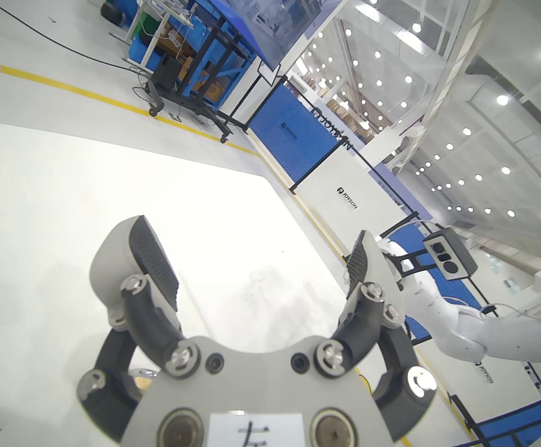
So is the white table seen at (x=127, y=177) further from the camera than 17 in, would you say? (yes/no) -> no
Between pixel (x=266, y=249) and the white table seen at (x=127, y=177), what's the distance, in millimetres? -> around 331 mm
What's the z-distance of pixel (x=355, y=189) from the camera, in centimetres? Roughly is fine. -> around 289 cm
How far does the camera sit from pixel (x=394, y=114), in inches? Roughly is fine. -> around 228 in
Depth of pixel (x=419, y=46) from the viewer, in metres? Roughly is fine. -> around 3.88 m
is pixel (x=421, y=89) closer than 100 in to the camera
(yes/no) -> no
